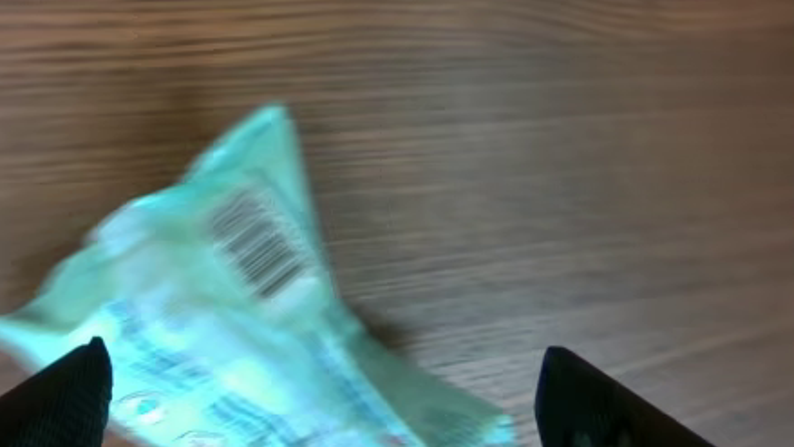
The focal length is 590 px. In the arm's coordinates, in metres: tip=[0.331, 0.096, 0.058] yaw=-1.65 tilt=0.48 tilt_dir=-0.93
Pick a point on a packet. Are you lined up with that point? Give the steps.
Packet: at (266, 397)
Spot straight below the gripper: (258, 293)
Error right in the image ≈ 0.002 m
Error up in the image ≈ -0.025 m
Image right, in the arm's axes = (cos(yaw), sin(yaw)) = (cos(-1.65), sin(-1.65)) = (-0.079, -0.997)
Image up, in the arm's axes = (-sin(yaw), cos(yaw)) = (0.997, -0.079)
Move = error right · image right + error up · image up = 0.002 · (-0.079, -0.997) + (-0.025) · (0.997, -0.079) = (-0.025, 0.000) m
New position = tip + move = (0.331, 0.096) + (-0.025, 0.000) = (0.306, 0.096) m
Distance to move = √((-0.025)² + 0.000²) = 0.025 m
Lined up (within 0.02 m)? 0.025 ≥ 0.02, so no
